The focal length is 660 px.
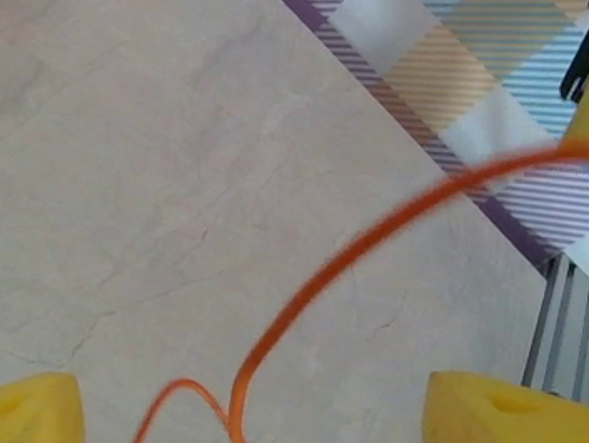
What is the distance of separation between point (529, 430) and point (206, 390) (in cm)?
28.8

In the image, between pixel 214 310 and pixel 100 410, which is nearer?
pixel 100 410

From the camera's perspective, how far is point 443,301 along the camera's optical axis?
52.5 centimetres

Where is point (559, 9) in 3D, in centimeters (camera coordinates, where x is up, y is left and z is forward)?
(19.8, -24.8, 61.2)

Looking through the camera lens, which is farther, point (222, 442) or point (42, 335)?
point (222, 442)

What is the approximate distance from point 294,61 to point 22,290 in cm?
35.6

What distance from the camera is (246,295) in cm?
40.1

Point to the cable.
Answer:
(391, 226)

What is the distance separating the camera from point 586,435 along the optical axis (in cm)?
7.6

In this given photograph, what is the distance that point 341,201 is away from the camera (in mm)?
514

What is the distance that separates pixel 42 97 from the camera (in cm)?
38.1

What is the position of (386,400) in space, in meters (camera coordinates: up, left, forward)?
(-0.111, -0.057, 0.427)

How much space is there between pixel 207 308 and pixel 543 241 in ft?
1.53

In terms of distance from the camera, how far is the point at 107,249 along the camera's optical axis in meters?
0.35

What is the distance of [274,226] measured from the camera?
0.45m

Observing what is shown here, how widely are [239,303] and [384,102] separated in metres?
0.40

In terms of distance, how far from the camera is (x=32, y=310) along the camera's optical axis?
1.014ft

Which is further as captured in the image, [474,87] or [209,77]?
[474,87]
